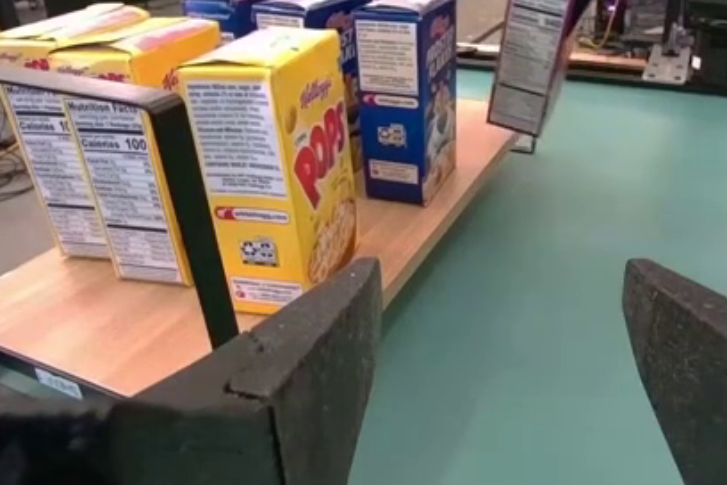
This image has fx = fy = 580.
Distance from the claw tips to the yellow cereal box located at 22,45 is estimated at 0.272 m.
